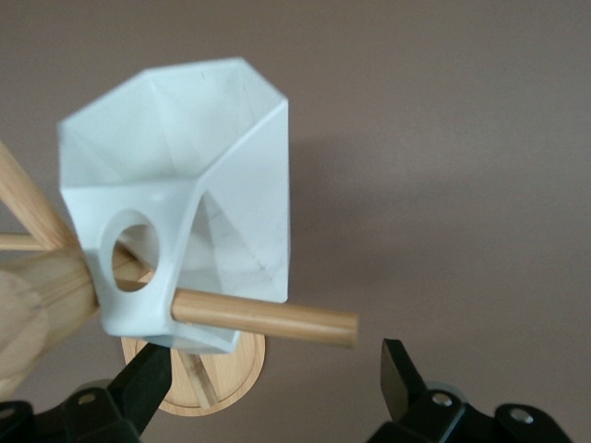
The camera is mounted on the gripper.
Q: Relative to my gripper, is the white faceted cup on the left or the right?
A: left
